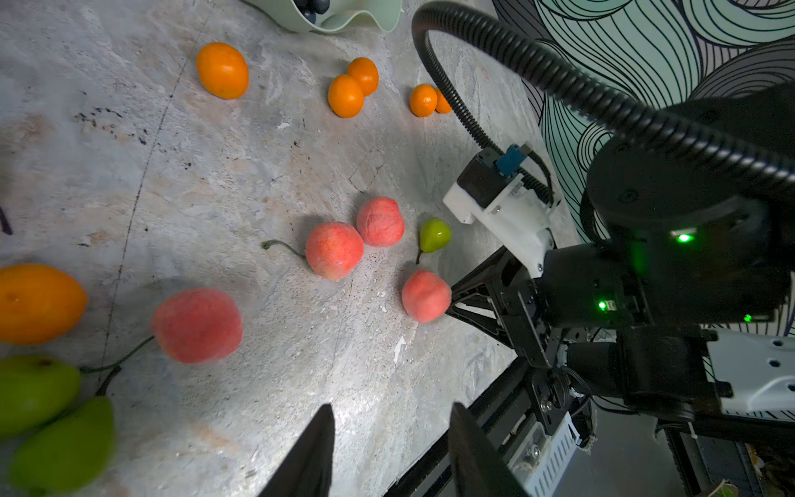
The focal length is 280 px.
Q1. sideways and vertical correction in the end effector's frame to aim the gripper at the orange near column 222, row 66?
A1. 11.1 centimetres to the left, 11.0 centimetres up

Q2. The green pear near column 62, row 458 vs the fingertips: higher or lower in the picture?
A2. lower

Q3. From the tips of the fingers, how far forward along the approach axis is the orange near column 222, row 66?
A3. 16.0 centimetres

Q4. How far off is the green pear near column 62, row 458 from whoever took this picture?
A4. 11.0 centimetres

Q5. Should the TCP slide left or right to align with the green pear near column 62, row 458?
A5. left

